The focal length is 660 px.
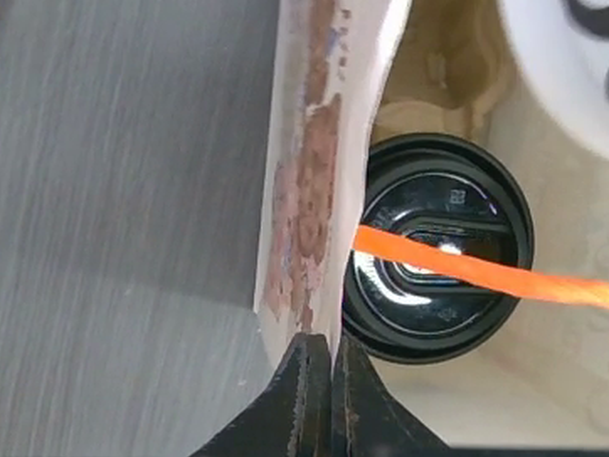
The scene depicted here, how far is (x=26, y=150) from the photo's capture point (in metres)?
0.362

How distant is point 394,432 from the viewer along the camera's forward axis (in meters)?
0.087

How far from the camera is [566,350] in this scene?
0.251 metres

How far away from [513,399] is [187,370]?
200mm

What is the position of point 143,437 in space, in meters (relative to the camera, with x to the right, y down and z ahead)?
(-0.095, 0.124, 0.390)

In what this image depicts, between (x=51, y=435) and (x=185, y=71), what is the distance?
22.1cm

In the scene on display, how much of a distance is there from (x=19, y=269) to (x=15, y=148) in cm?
6.5

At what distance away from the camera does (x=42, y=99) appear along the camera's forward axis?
360 mm

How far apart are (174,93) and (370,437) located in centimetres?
31.2

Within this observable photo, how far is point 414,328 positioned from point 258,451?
0.170m

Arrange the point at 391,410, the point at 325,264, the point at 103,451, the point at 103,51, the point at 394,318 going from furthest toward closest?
the point at 103,451 → the point at 103,51 → the point at 394,318 → the point at 325,264 → the point at 391,410

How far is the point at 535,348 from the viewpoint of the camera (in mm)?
271

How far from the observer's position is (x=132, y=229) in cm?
37.5

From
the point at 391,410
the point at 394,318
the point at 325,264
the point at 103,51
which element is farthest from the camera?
the point at 103,51

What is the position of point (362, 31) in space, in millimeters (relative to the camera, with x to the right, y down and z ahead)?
(12, -39, 134)

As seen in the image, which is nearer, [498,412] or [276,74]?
[498,412]

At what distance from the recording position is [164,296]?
1.252ft

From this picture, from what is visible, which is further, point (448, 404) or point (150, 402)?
point (150, 402)

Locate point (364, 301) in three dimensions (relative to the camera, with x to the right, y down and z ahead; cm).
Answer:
(2.2, 2.7, 23.7)

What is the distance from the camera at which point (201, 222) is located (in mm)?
380

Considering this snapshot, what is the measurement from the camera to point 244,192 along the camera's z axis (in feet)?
1.250

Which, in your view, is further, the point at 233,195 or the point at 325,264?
the point at 233,195

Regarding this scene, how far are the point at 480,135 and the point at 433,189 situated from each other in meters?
0.110
